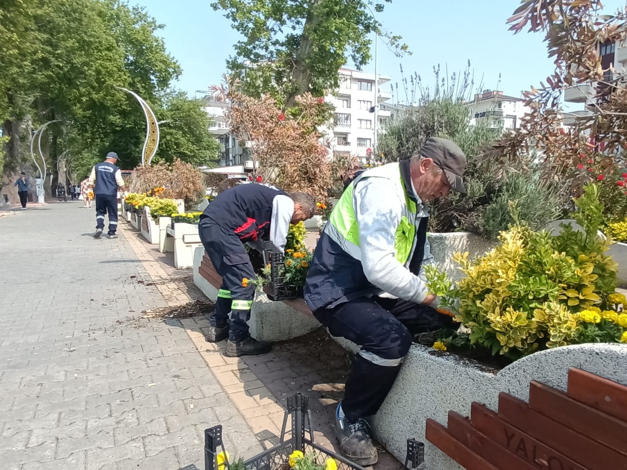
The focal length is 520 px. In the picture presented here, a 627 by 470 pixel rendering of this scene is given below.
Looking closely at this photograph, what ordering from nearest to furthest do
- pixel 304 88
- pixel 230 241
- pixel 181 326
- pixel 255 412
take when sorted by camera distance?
pixel 255 412, pixel 230 241, pixel 181 326, pixel 304 88

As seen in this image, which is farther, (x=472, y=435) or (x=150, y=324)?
(x=150, y=324)

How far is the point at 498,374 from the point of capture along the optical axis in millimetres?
1937

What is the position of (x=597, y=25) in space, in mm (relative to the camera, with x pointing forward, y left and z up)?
(2119, -1203, 886)

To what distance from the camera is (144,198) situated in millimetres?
13886

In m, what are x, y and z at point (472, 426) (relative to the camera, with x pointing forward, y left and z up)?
(1.98, -0.62, -0.75)

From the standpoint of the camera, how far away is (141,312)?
565 cm

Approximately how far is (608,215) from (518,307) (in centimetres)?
344

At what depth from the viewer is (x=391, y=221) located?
2.44 m

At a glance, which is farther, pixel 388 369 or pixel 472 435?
pixel 388 369

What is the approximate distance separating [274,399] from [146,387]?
91 centimetres

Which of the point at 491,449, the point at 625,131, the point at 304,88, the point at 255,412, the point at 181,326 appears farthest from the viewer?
the point at 304,88

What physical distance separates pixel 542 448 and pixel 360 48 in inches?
730

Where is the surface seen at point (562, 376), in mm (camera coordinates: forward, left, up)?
(1641, -813, -460)

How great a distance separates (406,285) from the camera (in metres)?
2.43

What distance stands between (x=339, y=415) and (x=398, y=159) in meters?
4.43

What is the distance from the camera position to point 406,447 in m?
2.43

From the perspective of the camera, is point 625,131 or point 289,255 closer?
point 625,131

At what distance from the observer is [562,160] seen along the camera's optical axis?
99.4 inches

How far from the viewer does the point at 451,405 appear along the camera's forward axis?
2.18 metres

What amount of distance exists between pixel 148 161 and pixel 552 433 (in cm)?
2137

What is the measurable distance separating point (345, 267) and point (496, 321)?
0.86m

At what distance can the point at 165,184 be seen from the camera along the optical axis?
54.6 feet
